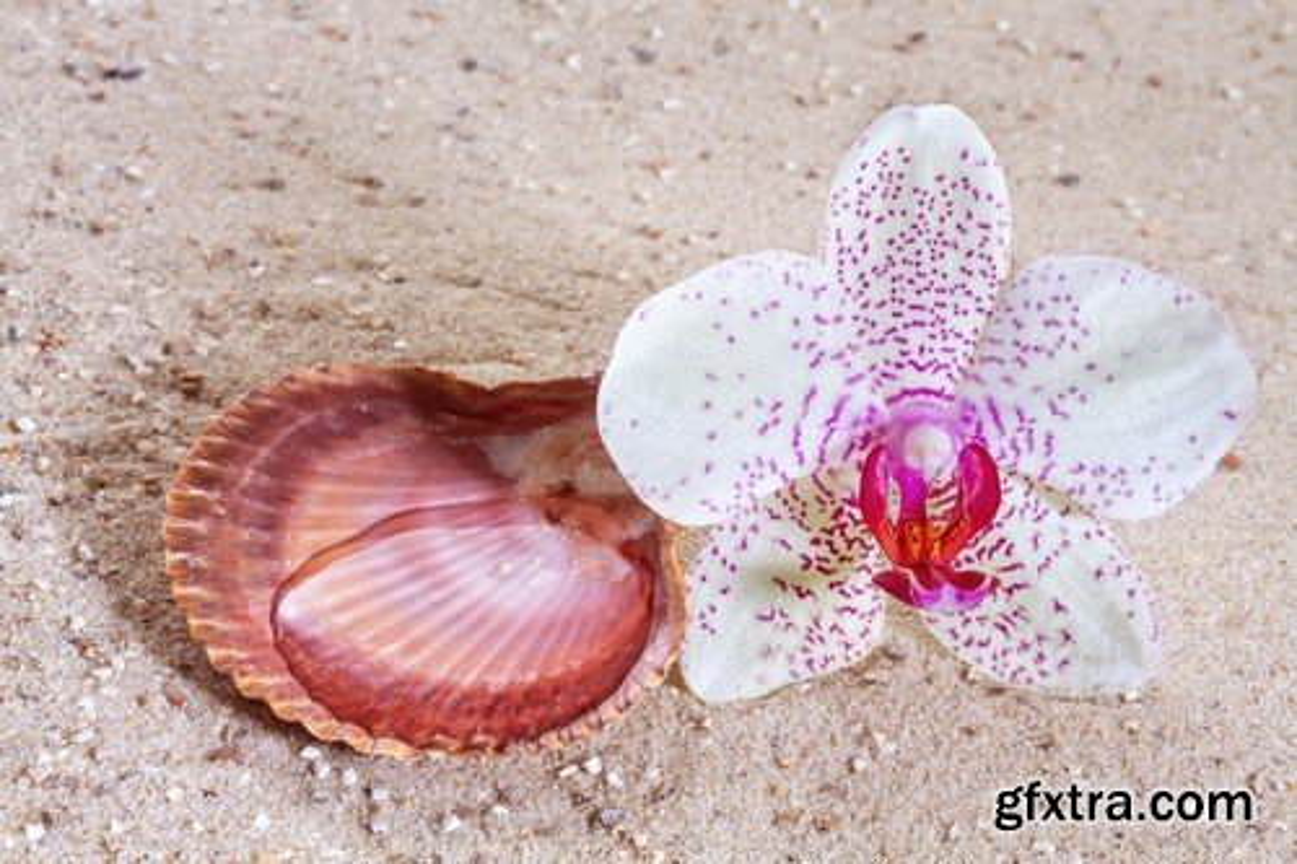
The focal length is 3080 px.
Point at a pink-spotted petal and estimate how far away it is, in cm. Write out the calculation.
Pixel: (919, 245)
Edges: (916, 398), (922, 107)
Span in the image = √((922 - 916)² + (398 - 107)²) = 291 px
Real span ≈ 3.6 cm
Depth = focal length × real span / span in the image = 3080 × 3.6 / 291 = 38.1 cm
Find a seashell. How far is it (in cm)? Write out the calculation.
Pixel: (421, 559)
Edges: (167, 507), (680, 616)
Span in the image = √((680 - 167)² + (616 - 507)²) = 524 px
Real span ≈ 6.5 cm
Depth = focal length × real span / span in the image = 3080 × 6.5 / 524 = 38.2 cm
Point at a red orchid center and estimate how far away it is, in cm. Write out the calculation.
Pixel: (924, 533)
Edges: (919, 426), (940, 611)
Span in the image = √((940 - 919)² + (611 - 426)²) = 186 px
Real span ≈ 2.3 cm
Depth = focal length × real span / span in the image = 3080 × 2.3 / 186 = 38.1 cm
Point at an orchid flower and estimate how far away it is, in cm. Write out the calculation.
Pixel: (922, 429)
Edges: (610, 450), (1243, 413)
Span in the image = √((1243 - 610)² + (450 - 413)²) = 634 px
Real span ≈ 7.9 cm
Depth = focal length × real span / span in the image = 3080 × 7.9 / 634 = 38.4 cm
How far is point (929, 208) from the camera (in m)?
0.383
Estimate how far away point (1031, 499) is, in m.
0.388
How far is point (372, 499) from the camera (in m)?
0.389
